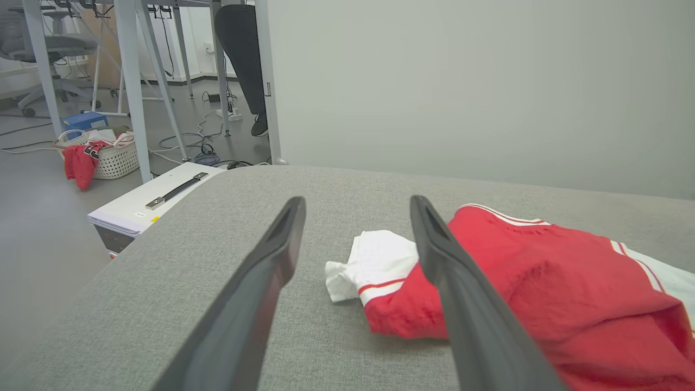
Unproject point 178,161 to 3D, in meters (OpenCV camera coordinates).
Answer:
(-0.826, -0.127, 1.294)

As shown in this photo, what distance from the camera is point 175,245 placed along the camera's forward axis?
1.025ft

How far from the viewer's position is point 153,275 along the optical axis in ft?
0.899

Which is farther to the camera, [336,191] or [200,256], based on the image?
[336,191]

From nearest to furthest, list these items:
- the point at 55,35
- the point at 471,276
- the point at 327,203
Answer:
1. the point at 471,276
2. the point at 327,203
3. the point at 55,35

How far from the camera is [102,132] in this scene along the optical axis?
1.125 m

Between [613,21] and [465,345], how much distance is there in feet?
2.477

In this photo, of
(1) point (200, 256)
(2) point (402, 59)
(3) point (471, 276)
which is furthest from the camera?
(2) point (402, 59)

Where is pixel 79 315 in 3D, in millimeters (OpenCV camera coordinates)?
(-254, 123, 238)

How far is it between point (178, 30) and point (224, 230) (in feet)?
7.982

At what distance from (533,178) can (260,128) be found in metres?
1.313

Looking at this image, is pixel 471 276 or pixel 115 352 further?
pixel 115 352

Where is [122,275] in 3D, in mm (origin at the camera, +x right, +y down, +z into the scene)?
(-243, 96, 280)

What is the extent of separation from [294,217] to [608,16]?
2.458 feet

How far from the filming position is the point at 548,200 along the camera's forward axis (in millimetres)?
409

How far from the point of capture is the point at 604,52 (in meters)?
0.520

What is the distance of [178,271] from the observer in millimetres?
277

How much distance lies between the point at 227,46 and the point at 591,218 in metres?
1.371

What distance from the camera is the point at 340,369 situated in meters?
0.200

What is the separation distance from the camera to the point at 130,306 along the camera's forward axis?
243 millimetres

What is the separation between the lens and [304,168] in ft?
1.636

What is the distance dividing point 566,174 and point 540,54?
31.7 cm

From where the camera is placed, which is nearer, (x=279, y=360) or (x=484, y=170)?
(x=279, y=360)
